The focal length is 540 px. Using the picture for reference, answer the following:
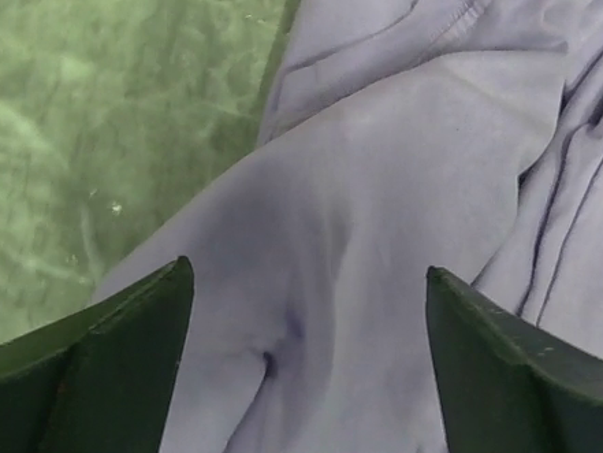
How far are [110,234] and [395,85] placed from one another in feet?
0.382

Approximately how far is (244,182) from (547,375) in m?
0.125

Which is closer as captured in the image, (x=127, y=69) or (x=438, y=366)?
(x=438, y=366)

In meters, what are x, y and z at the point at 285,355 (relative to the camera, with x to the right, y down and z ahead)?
(-0.006, 0.048, 0.204)

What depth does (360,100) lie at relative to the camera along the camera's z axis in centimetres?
18.4

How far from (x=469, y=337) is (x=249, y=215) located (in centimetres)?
10.1

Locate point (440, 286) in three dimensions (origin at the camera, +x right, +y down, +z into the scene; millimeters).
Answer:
(34, 14, 128)

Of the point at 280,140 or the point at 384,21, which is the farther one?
the point at 384,21

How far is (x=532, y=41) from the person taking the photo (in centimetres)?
20.4

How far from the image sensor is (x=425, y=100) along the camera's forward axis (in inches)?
7.36

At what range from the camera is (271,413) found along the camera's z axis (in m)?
0.207

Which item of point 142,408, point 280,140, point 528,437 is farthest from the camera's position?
point 280,140

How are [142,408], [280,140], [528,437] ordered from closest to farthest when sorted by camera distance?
[528,437], [142,408], [280,140]

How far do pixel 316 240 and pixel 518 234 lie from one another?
0.301ft

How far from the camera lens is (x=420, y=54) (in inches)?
8.15

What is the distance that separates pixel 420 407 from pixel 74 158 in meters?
0.169

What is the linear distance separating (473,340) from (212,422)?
12.8 cm

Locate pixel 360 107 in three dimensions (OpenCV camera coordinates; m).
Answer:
(0.020, -0.041, 0.183)

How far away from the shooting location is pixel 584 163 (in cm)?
21.6

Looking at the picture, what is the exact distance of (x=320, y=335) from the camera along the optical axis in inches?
7.87

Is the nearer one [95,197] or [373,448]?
[95,197]

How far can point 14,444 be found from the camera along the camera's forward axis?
2.71 inches

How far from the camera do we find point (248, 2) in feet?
0.674
